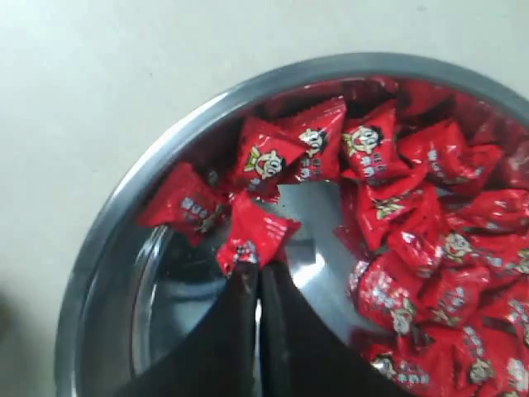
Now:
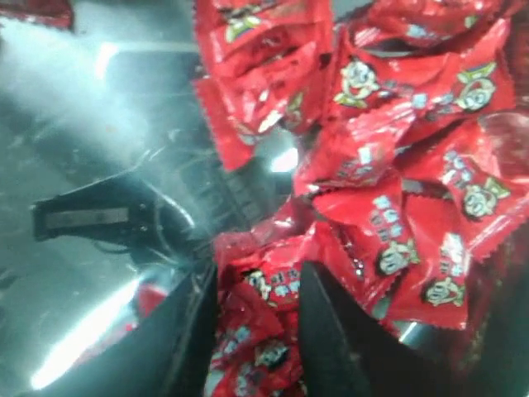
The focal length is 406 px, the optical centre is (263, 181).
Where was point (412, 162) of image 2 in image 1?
[486, 303]
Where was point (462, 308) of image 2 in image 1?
out of view
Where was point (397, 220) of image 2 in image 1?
[479, 344]
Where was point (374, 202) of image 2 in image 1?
[465, 329]
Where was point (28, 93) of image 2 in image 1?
hidden
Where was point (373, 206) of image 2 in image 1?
[464, 332]
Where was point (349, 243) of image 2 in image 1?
[447, 357]
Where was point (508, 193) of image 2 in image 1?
out of view
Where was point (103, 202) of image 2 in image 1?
hidden
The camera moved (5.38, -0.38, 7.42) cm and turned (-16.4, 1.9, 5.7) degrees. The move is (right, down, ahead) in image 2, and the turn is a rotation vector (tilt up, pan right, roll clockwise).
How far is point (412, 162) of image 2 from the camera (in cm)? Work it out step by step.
Same point in image 1: (486, 303)
Lens distortion: small
Without the rotation = (486, 303) rotated by (16.4, -1.9, -5.7) degrees = (466, 162)
Disparity in x = 466 - 412 = 54 px
Pixels from centre = 466 - 263 = 203 px
Depth = (focal length * move right - pixels from centre * move ahead) / disparity = (406 * 5.38 - 203 * 7.42) / 54 = (2184.28 - 1506.26) / 54 = 678.02 / 54 = 12.6 cm
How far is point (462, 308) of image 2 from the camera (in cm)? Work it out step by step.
Same point in image 1: out of view, so can't triangulate
Estimated depth ~ 14.0 cm
